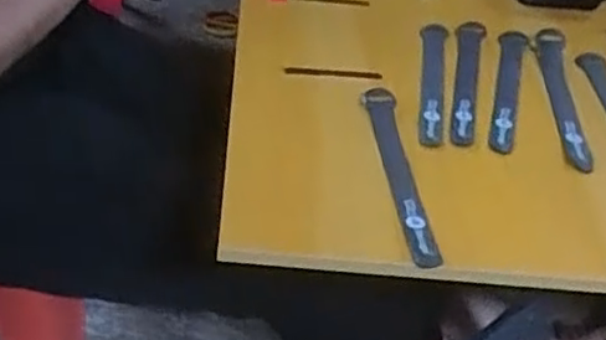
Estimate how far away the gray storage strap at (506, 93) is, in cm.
72.2
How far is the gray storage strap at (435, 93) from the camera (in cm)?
71.5
